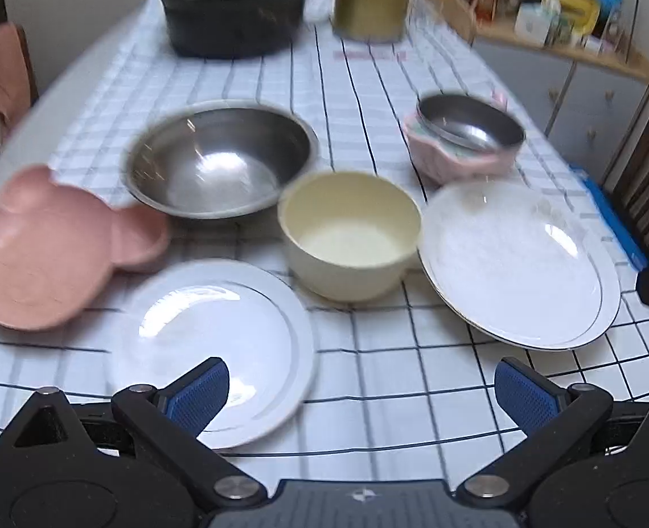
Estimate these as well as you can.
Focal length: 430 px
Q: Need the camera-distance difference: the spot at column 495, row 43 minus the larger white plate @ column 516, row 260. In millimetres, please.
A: 406 mm.
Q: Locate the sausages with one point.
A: Sausages not visible.
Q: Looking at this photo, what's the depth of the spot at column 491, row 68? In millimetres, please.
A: 832 mm.
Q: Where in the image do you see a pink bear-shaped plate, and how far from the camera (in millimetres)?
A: column 49, row 249, 353 mm
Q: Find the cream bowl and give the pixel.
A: column 349, row 232
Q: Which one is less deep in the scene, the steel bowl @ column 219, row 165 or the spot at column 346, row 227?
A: The spot at column 346, row 227.
